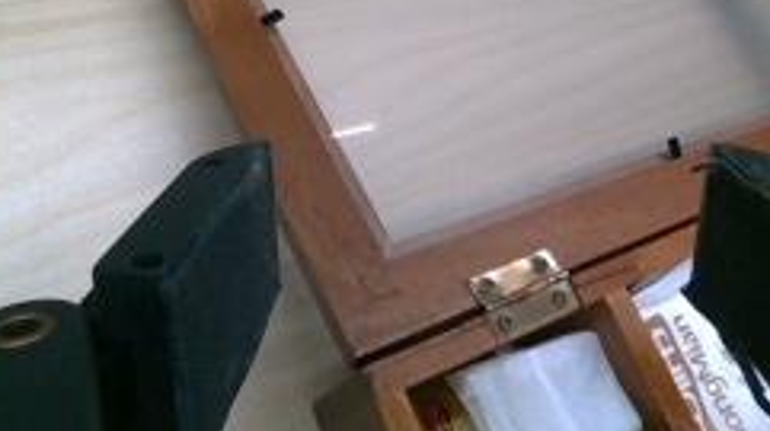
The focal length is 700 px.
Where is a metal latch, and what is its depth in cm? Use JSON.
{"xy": [522, 292], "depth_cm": 15.9}
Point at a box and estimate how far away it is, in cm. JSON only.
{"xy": [503, 14], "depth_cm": 27.0}
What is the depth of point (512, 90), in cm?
25.4
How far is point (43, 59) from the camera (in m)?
0.20
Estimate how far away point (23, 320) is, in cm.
6.7
